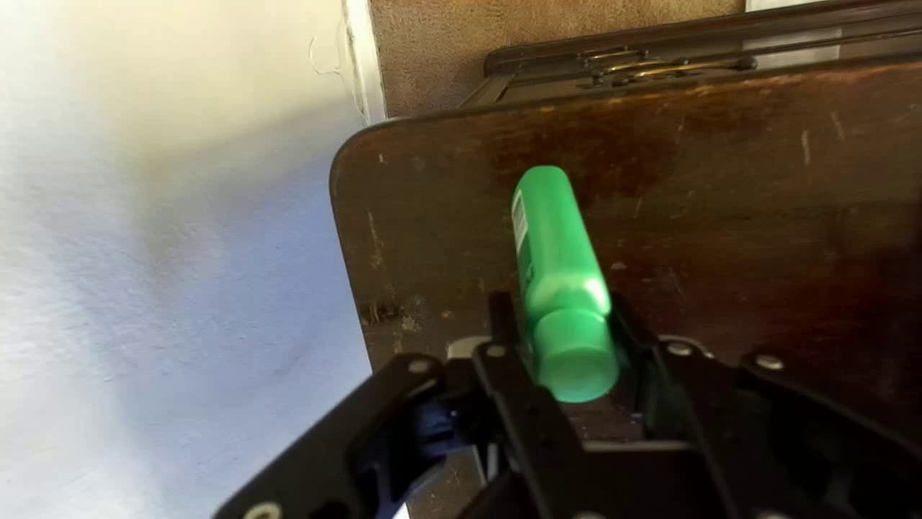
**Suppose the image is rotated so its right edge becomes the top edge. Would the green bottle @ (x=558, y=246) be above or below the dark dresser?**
Below

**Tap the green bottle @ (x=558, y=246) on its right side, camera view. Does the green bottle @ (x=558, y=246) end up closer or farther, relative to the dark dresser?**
Farther

